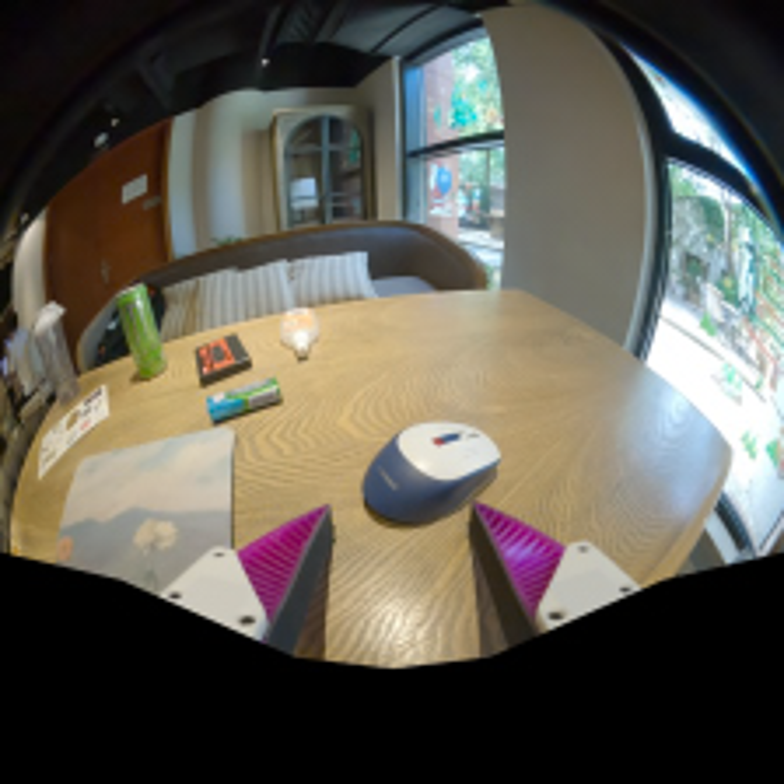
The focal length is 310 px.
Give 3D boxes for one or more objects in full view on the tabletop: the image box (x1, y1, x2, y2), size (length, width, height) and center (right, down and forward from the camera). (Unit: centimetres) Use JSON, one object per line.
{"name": "white and blue computer mouse", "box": [364, 424, 500, 522], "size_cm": [9.8, 6.0, 3.9], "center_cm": [2.9, 5.9, 21.4]}

